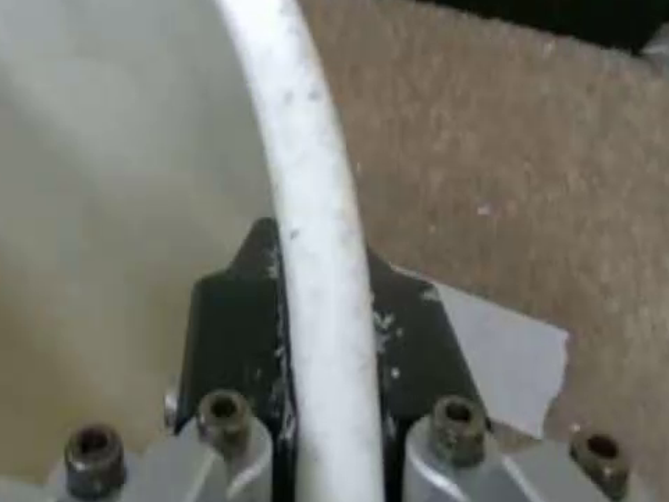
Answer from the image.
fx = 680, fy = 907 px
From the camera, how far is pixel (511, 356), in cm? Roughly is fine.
41 cm
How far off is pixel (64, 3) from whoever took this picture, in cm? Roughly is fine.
17 cm
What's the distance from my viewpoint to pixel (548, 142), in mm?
449 mm
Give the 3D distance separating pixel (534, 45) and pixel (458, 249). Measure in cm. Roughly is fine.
12 cm
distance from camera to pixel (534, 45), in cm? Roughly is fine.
47 cm
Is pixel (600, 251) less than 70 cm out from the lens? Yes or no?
yes
